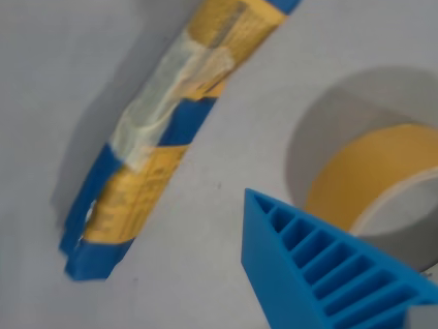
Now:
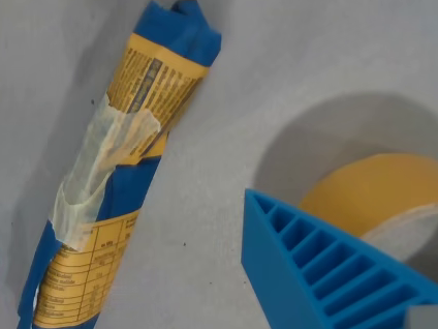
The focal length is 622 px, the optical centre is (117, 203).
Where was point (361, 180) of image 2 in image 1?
[391, 144]
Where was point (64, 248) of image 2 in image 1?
[123, 168]
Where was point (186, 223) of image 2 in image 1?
[225, 166]
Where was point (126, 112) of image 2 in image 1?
[206, 46]
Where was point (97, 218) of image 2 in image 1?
[158, 144]
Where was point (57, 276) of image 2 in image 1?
[111, 193]
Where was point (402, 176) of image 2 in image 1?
[429, 144]
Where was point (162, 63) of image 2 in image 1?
[248, 6]
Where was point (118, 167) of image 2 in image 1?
[183, 99]
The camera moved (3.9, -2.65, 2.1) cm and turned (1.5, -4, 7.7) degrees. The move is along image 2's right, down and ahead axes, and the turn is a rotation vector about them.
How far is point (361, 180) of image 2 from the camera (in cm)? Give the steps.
Same point in image 1: (391, 144)
Lens distortion: small
Without the rotation = (391, 144) rotated by (-1.5, 4, -7.7) degrees = (434, 118)
Disparity in x = 434 - 361 = 73 px
Pixels from centre = 434 - 117 = 317 px
Depth = (focal length × move right - pixels from centre × move ahead) / disparity = (622 × 3.9 - 317 × 2.1) / 73 = (2425.8 - 665.7) / 73 = 1760.1 / 73 = 24.1 cm
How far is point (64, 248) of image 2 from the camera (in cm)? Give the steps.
Same point in image 1: (123, 168)
Lens distortion: small
Without the rotation = (123, 168) rotated by (-1.5, 4, -7.7) degrees = (163, 181)
Disparity in x = 163 - 64 = 99 px
Pixels from centre = 163 - 117 = 46 px
Depth = (focal length × move right - pixels from centre × move ahead) / disparity = (622 × 3.9 - 46 × 2.1) / 99 = (2425.8 - 96.6) / 99 = 2329.2 / 99 = 23.5 cm
